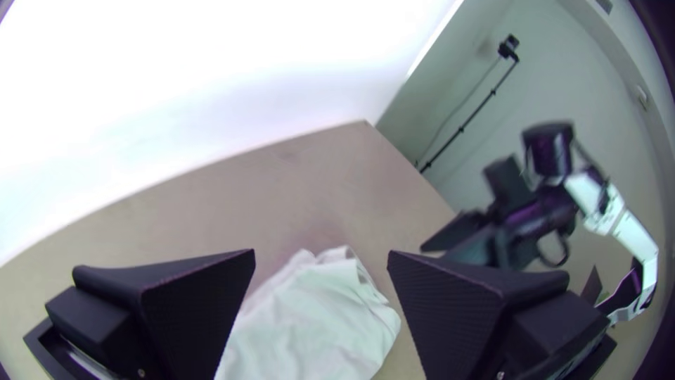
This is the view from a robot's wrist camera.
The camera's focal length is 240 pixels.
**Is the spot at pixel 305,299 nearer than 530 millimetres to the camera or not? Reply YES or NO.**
YES

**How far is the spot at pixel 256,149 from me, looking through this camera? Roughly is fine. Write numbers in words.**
Four hundred twenty-eight millimetres

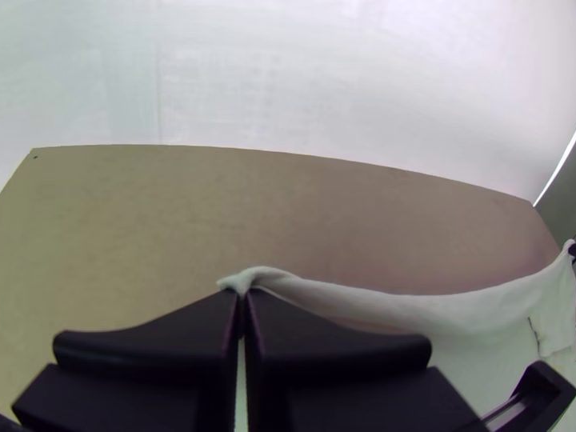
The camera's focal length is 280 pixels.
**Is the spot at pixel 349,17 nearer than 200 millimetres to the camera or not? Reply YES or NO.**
NO

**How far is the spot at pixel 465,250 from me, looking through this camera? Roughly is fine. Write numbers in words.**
Three hundred fifty millimetres

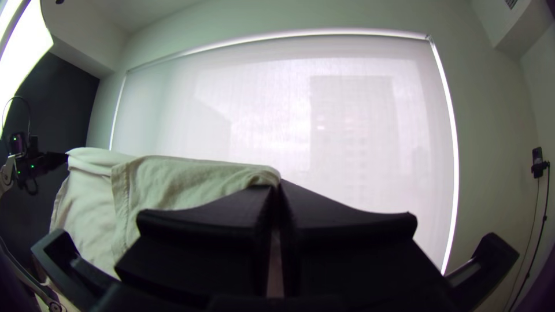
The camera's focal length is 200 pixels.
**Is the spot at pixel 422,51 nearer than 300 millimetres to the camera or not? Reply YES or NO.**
NO

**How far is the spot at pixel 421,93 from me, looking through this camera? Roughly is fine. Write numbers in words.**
Six hundred forty-eight millimetres

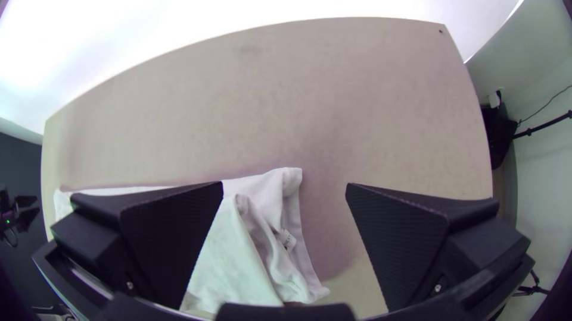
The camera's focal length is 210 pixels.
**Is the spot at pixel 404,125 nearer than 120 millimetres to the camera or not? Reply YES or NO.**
NO

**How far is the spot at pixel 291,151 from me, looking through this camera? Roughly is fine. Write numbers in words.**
Two hundred ten millimetres

